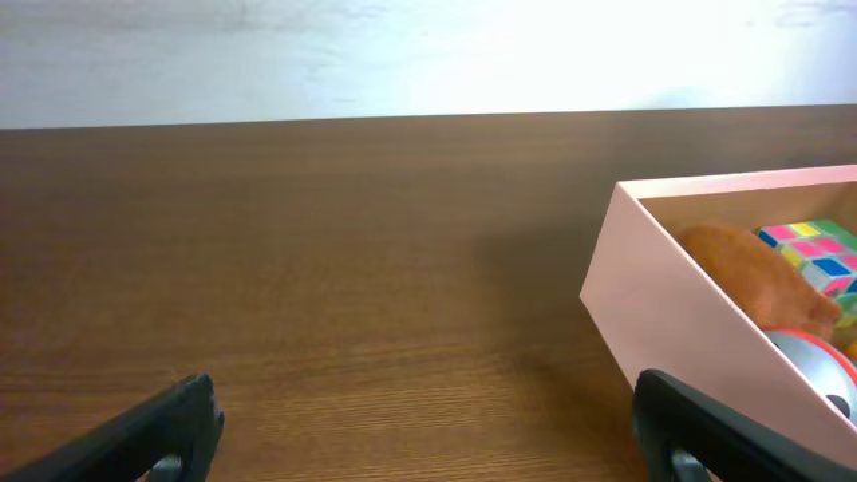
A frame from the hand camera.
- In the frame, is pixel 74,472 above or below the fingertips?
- Below
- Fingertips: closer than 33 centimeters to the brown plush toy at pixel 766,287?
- Yep
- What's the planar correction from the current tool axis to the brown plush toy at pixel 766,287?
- 18.0 centimeters to the right, 5.0 centimeters down
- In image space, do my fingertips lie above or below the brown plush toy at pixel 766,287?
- Below
